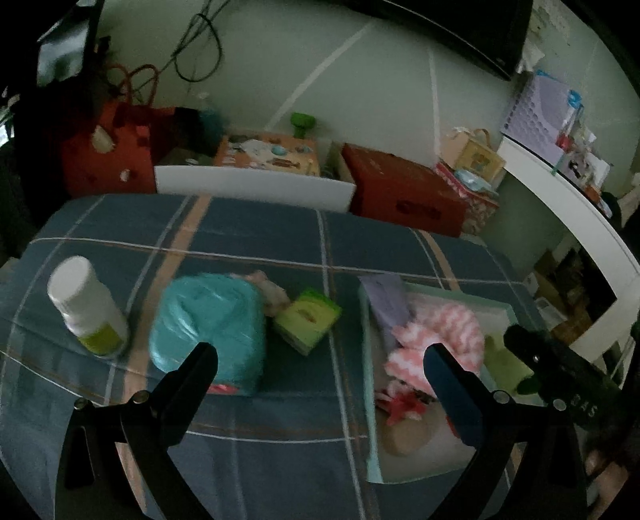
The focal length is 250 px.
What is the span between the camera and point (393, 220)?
0.563 meters

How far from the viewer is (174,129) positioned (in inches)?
16.20

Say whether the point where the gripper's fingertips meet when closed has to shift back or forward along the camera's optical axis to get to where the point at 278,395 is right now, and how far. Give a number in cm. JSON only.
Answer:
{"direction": "forward", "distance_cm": 7.5}

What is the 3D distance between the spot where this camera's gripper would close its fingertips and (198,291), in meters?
0.096

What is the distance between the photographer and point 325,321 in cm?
24.9

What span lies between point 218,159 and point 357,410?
522 millimetres

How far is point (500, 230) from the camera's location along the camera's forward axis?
97.2 centimetres

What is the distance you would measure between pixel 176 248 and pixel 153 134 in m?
0.267

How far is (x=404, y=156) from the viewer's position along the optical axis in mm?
718

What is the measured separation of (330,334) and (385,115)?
2.224 ft

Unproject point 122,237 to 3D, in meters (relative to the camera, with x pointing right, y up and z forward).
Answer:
(-0.288, 0.054, 0.274)

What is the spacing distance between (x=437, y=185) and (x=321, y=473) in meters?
0.712

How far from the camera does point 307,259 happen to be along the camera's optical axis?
0.336m

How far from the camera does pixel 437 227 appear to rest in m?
0.601

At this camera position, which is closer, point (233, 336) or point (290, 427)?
point (233, 336)

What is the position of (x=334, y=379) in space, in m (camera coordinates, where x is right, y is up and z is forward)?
(0.016, -0.104, 0.229)

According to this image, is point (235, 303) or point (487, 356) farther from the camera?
point (487, 356)

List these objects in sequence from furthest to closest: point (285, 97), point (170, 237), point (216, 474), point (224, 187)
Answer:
1. point (285, 97)
2. point (224, 187)
3. point (170, 237)
4. point (216, 474)

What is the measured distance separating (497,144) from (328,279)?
0.874m

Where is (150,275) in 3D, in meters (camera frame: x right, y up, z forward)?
(-0.206, 0.000, 0.252)

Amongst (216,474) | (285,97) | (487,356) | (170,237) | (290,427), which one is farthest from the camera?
(285,97)

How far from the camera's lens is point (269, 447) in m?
0.170

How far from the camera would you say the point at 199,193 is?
41.7 cm

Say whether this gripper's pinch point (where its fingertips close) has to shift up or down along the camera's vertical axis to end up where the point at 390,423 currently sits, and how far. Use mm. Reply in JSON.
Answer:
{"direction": "down", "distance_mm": 94}

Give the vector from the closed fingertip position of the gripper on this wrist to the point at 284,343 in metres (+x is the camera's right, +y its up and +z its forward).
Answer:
(-0.035, -0.035, 0.114)

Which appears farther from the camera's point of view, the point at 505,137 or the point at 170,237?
the point at 505,137

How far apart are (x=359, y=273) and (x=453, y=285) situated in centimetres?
17.8
